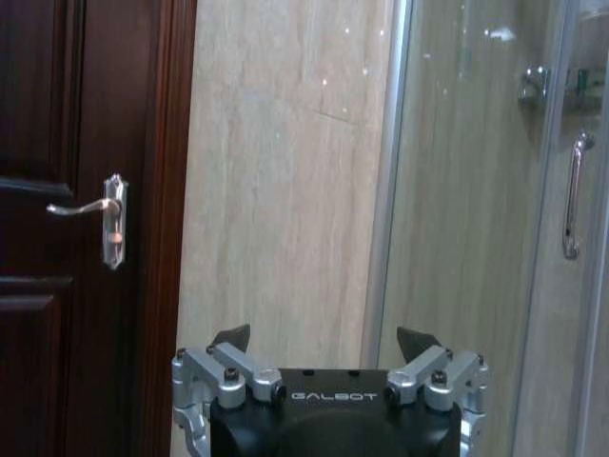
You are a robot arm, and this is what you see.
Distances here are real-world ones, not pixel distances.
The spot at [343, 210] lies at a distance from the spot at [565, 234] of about four hundred forty-three millimetres.
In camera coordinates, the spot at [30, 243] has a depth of five hundred sixty-three millimetres.
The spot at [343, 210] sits seven hundred ninety-five millimetres from the camera.
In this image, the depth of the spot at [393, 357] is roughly seven hundred eighty-eight millimetres.
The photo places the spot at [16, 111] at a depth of five hundred forty-five millimetres.
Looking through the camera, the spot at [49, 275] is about five hundred seventy-eight millimetres away.
